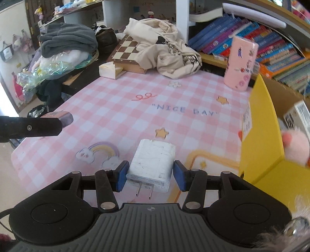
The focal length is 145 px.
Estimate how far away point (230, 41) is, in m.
0.401
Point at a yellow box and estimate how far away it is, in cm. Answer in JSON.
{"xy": [259, 135], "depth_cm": 16.3}
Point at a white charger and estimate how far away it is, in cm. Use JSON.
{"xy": [153, 164], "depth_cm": 12.7}
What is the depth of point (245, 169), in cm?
17.8
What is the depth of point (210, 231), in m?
0.040
